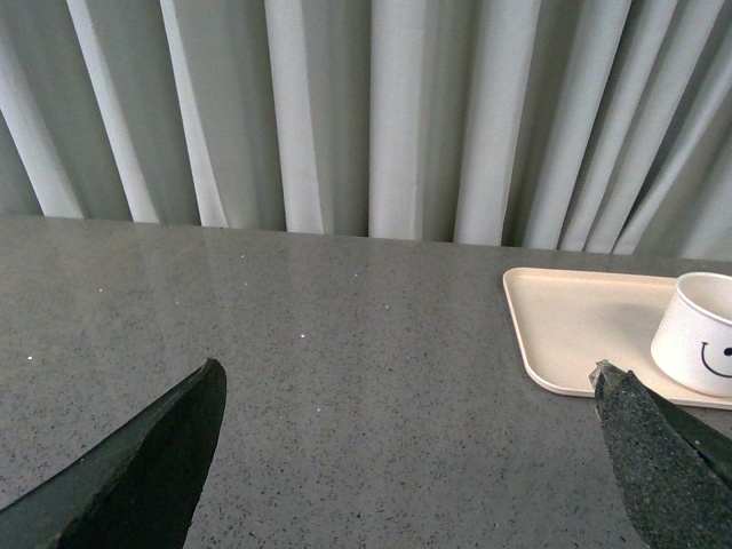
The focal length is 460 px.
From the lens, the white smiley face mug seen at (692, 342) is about 16.2 inches away.
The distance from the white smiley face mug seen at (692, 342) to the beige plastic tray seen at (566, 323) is 5.5 inches.
